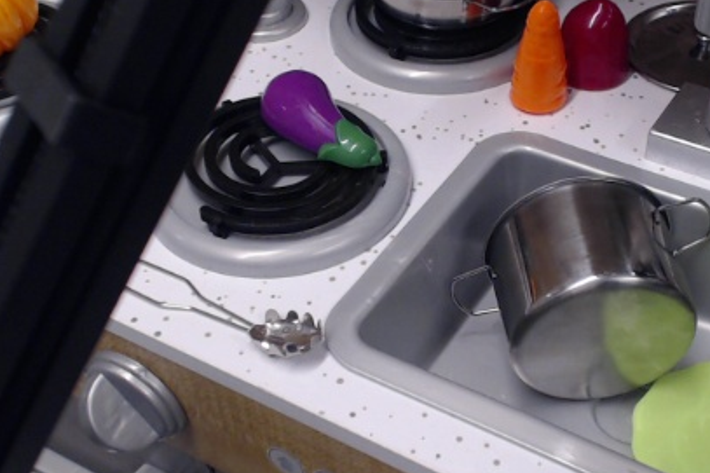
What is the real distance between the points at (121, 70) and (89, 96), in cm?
0.6
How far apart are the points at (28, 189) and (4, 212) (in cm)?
0.7
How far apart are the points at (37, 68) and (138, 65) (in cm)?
2.0
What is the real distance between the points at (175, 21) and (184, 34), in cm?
0.3
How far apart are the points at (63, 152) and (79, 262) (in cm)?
1.9
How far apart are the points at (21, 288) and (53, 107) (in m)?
0.028
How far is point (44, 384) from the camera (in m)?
0.172
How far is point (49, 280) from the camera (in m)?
0.162
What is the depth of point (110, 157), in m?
0.157
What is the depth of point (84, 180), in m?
0.156
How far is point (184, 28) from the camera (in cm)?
15.3
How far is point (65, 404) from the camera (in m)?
0.178
